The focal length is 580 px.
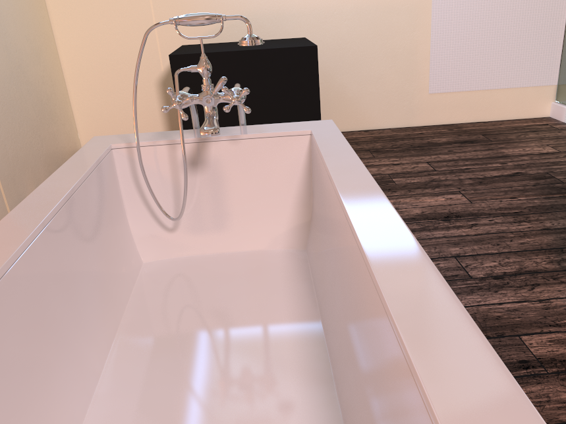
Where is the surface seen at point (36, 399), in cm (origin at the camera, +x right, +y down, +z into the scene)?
(-44, 34, 104)

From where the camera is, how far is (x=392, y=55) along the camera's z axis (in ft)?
15.3

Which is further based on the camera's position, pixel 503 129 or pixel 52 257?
pixel 503 129

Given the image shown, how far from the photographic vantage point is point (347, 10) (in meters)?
4.52

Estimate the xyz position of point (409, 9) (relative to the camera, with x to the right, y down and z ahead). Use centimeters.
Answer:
(97, -155, 454)

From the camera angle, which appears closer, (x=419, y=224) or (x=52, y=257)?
(x=52, y=257)

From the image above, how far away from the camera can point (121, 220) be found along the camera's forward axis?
5.97ft

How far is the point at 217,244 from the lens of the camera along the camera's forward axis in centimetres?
190

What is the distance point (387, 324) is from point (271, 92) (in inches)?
116

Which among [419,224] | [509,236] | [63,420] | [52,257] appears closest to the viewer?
[63,420]

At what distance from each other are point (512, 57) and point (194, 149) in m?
3.69

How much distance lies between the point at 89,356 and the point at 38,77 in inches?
128

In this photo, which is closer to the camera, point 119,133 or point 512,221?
point 512,221

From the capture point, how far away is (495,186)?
10.7 ft

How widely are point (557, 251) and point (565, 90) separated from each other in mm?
2761

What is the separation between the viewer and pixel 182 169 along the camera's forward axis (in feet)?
6.14

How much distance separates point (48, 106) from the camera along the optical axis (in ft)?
13.6

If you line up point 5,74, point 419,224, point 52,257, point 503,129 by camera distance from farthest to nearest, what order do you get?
point 503,129, point 5,74, point 419,224, point 52,257

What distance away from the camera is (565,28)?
464 centimetres

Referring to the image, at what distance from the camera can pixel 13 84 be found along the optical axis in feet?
11.8

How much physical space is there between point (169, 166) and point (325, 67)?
304cm

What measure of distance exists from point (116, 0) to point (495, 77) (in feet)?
9.86

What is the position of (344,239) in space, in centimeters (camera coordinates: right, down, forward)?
(13, 6, 120)
